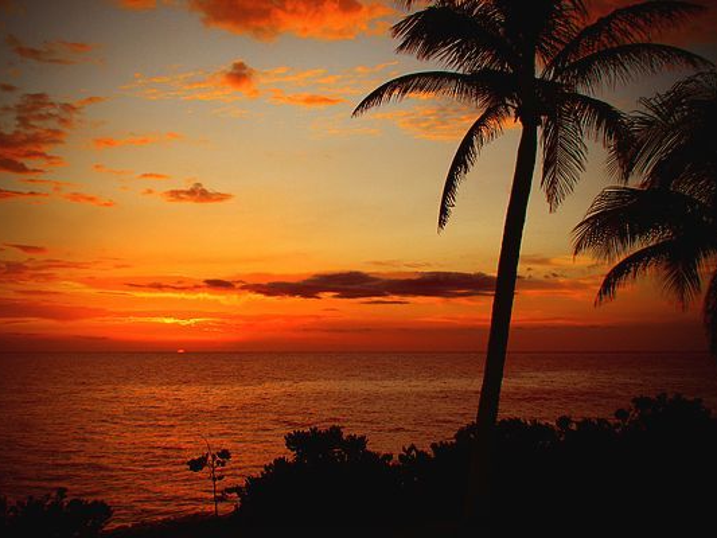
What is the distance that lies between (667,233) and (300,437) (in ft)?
35.4

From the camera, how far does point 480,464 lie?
9446mm

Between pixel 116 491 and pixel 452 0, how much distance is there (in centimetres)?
2247

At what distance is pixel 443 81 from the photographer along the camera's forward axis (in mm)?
10694

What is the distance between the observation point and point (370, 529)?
10892mm

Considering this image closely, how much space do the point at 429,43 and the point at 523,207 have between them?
336cm

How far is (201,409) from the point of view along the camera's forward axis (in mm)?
52662

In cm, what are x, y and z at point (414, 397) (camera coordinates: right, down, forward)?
(602, 1373, 5955)

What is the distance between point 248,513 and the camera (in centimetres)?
1156

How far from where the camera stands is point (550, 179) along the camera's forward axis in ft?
36.1

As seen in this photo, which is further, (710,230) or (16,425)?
(16,425)

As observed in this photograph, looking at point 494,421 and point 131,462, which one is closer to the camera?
point 494,421

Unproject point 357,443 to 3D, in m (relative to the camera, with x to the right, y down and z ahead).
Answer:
(-0.03, 4.08, 13.02)

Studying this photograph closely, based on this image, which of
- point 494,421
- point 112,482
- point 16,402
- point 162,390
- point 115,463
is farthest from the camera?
point 162,390

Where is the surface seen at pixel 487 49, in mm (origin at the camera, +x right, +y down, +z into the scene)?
(2350, -4007, 10189)

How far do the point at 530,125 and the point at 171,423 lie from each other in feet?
133

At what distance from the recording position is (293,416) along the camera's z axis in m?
46.2

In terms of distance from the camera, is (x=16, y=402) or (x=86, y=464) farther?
(x=16, y=402)

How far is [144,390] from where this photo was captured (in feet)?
246

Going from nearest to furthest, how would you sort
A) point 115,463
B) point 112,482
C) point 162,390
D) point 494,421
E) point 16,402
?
point 494,421 → point 112,482 → point 115,463 → point 16,402 → point 162,390

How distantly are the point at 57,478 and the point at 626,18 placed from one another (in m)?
27.8

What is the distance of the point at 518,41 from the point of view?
33.4 ft

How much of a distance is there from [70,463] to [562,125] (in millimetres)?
28887
